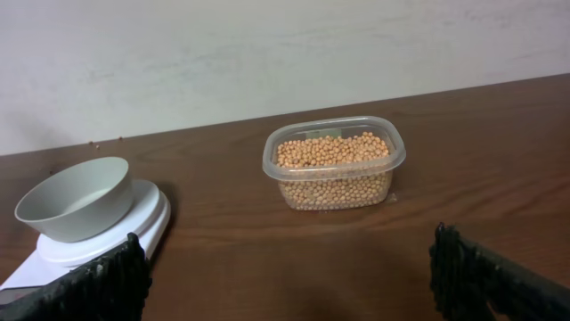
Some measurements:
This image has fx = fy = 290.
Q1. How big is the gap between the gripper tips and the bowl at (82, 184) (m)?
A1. 0.386

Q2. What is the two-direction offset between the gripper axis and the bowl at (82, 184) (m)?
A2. left 0.265 and down 0.115

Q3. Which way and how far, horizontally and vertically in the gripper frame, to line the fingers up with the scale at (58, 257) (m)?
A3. left 0.242 and down 0.152

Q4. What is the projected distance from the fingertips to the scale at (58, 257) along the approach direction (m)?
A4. 0.162

